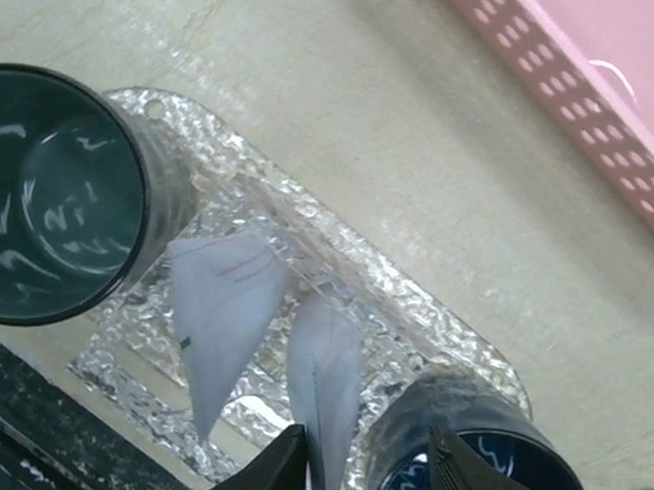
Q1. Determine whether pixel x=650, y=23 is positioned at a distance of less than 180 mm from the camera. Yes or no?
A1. No.

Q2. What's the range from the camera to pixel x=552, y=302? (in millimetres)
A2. About 311 mm.

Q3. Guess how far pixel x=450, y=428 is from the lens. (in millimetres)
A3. About 230 mm.

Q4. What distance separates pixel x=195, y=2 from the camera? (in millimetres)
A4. About 305 mm.

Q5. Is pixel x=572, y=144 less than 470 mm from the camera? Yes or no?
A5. Yes.

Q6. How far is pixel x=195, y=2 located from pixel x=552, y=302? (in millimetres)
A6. About 230 mm.

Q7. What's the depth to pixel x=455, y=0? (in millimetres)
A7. About 291 mm.

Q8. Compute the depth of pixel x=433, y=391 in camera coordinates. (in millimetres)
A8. About 275 mm.

